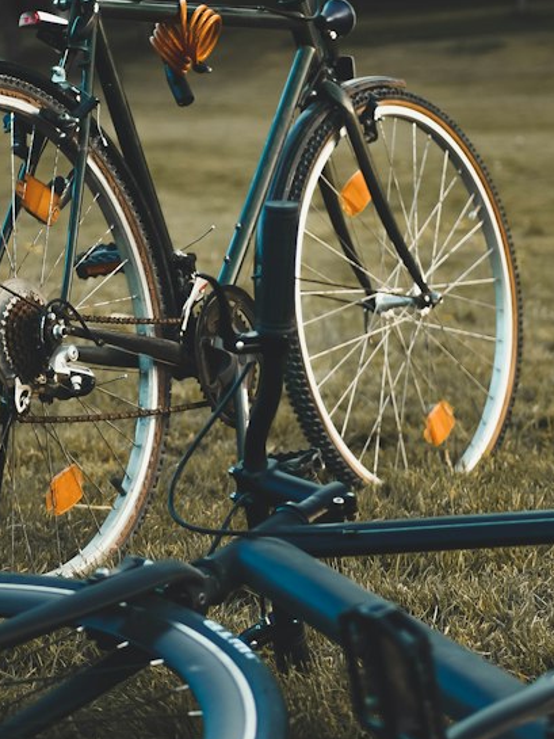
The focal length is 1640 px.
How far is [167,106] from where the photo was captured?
25949mm

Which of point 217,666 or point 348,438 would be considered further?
point 348,438

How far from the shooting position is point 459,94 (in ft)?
87.4

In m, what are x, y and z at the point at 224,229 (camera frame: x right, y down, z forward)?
(-0.31, -0.81, 9.57)

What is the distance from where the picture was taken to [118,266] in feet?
11.3

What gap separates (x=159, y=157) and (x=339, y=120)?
1173 centimetres

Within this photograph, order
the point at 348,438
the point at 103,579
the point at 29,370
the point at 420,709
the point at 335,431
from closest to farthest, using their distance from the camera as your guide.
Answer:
the point at 420,709, the point at 103,579, the point at 29,370, the point at 335,431, the point at 348,438

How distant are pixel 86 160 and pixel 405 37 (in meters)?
34.0

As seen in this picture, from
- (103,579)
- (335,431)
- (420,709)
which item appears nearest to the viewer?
(420,709)

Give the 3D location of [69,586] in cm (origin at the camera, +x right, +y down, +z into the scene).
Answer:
(-28, 29, 229)

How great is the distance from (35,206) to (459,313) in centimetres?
436

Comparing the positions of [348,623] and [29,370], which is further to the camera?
[29,370]

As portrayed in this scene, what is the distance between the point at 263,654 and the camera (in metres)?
2.82

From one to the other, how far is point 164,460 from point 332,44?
46.9 inches

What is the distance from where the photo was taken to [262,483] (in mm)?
2676

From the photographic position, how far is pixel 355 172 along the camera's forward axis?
397 cm

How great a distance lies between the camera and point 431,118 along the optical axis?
13.9ft

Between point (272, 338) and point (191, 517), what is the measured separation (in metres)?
1.24

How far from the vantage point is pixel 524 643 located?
286 cm

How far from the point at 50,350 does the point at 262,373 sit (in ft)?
2.09

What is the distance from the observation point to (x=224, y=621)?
3086 mm

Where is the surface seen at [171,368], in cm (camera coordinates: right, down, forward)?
(-22, 0, 348)

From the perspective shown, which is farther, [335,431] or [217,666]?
[335,431]
